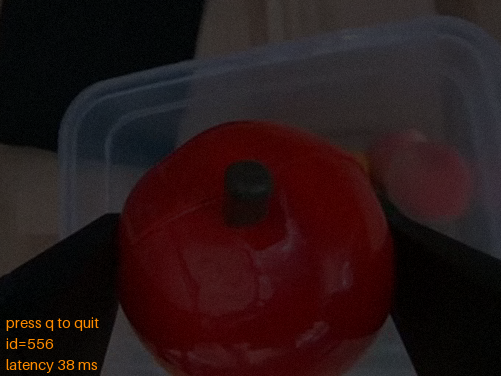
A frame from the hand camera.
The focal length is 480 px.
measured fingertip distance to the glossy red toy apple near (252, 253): 3 cm
